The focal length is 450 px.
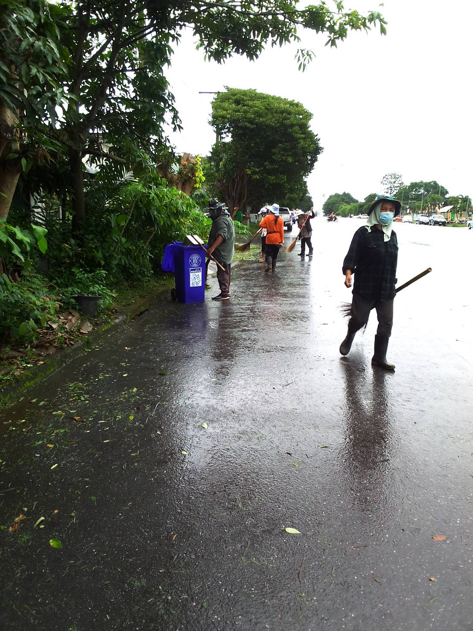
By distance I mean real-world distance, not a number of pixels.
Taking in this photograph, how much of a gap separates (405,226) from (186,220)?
57608 mm

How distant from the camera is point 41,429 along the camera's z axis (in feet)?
12.1

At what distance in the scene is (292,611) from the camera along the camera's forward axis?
6.69 ft

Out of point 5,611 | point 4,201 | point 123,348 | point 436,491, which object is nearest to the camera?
point 5,611

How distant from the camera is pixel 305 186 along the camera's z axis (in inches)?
2169

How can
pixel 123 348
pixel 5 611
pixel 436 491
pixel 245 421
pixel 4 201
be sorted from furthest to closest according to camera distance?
pixel 123 348, pixel 4 201, pixel 245 421, pixel 436 491, pixel 5 611

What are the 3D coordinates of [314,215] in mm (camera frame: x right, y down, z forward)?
(2832, -3611, 16234)

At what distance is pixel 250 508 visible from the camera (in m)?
2.75

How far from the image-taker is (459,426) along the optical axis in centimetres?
380

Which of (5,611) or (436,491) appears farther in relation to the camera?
(436,491)

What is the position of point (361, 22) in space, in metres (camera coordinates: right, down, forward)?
(1.91, -4.47, 6.84)

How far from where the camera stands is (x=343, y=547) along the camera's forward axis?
2424 mm

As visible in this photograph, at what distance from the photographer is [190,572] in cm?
225

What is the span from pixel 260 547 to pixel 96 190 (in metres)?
7.85

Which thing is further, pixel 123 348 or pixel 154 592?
pixel 123 348

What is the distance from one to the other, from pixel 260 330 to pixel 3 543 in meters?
4.84

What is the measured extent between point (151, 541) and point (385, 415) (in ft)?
7.93

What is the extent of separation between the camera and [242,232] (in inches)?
908

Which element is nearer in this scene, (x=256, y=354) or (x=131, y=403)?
(x=131, y=403)

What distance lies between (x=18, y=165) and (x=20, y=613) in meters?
4.48

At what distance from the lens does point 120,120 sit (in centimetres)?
802

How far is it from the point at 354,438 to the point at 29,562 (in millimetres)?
2431

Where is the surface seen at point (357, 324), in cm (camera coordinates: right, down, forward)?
(147, 11, 544)
